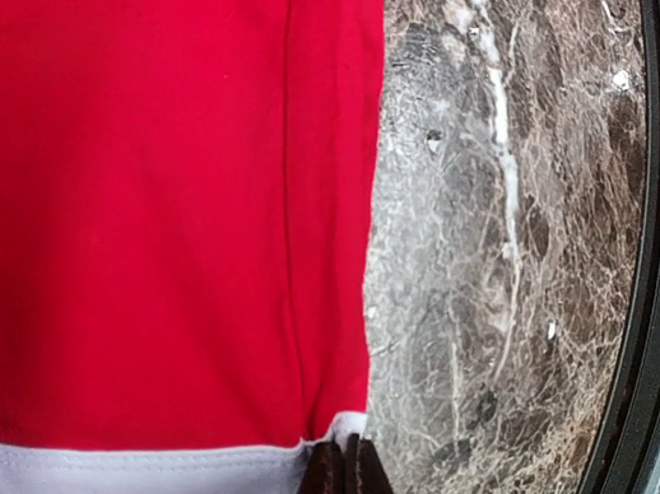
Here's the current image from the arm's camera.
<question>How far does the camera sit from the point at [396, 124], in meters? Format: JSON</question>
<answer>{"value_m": 0.110}</answer>
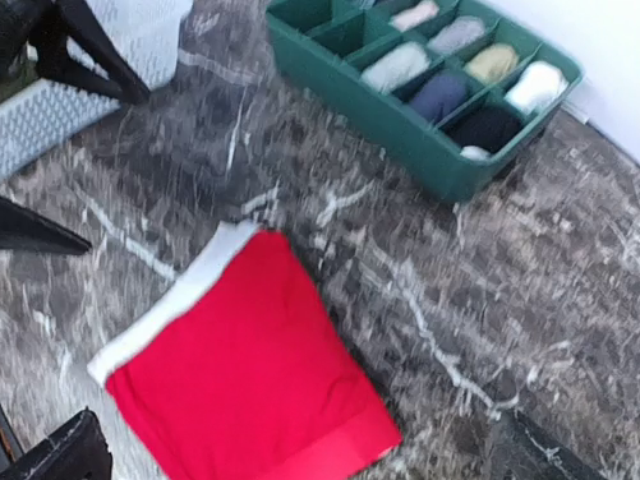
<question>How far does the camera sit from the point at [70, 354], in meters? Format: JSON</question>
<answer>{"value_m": 0.332}</answer>
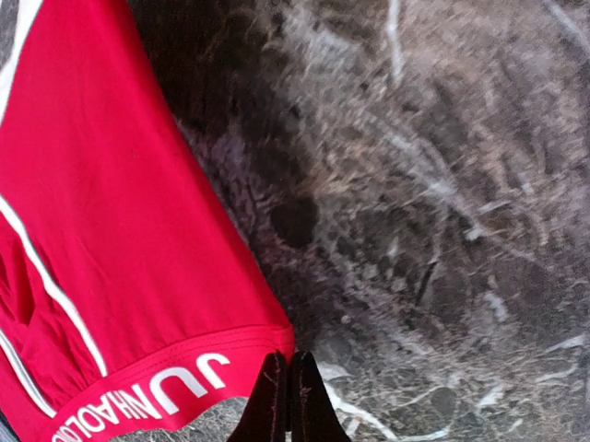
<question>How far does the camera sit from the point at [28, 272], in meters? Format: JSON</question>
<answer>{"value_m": 0.124}</answer>
